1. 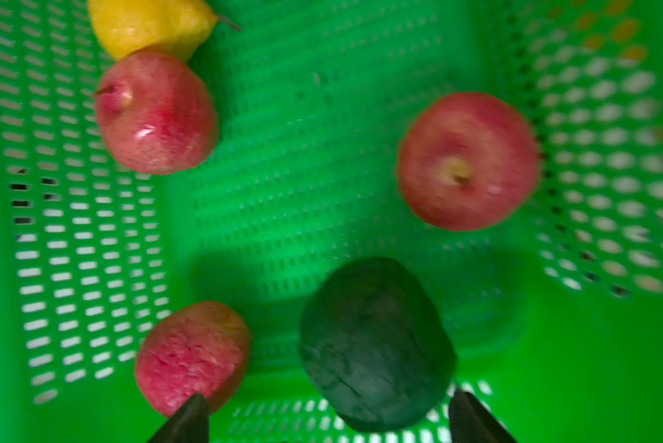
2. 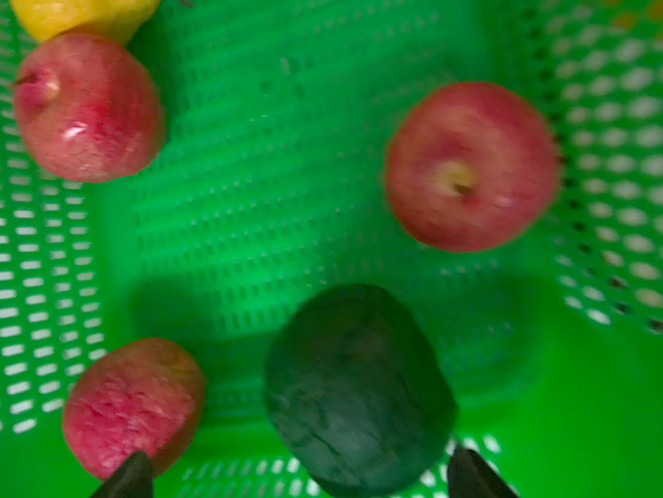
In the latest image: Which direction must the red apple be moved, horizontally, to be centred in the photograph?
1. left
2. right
1
